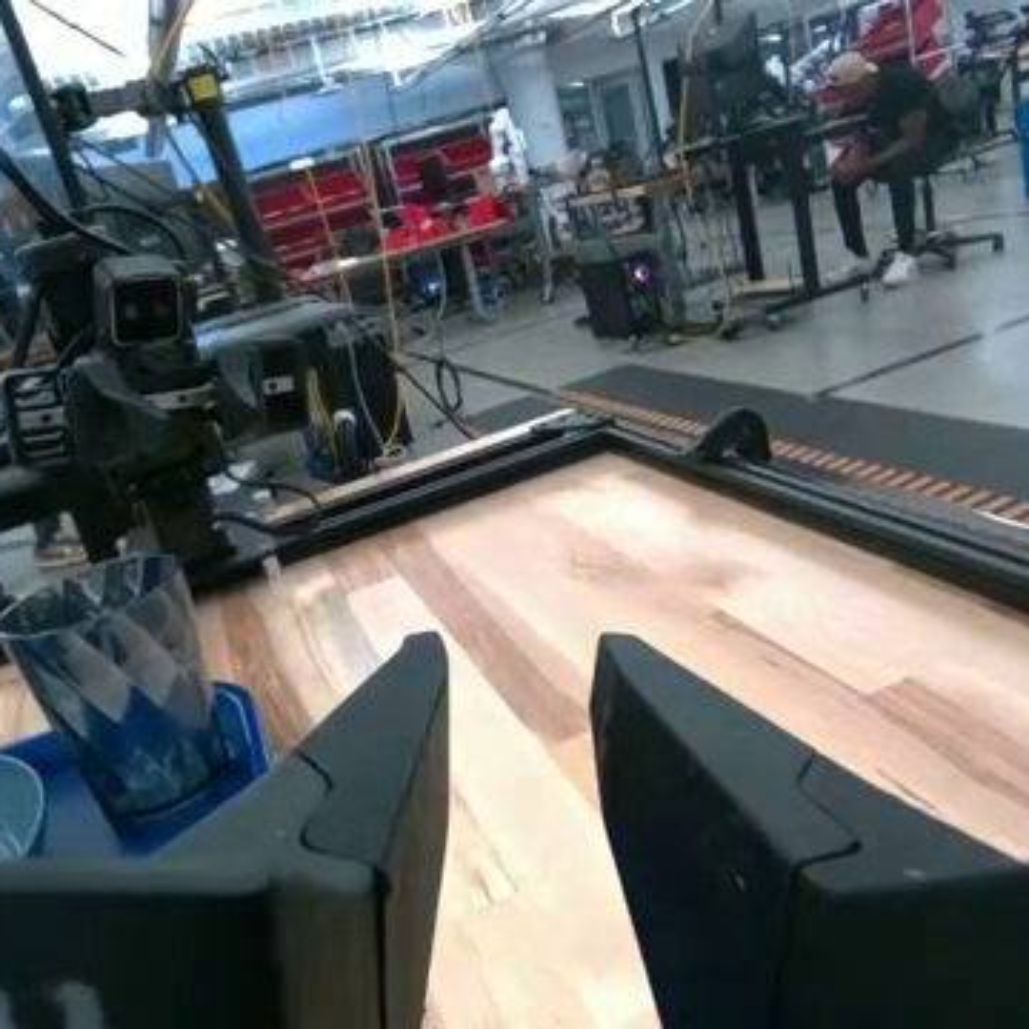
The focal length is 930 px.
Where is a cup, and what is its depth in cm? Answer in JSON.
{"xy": [101, 638], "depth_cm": 40.9}
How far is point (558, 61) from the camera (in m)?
4.592
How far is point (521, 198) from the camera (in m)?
4.720
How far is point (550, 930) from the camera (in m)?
0.315
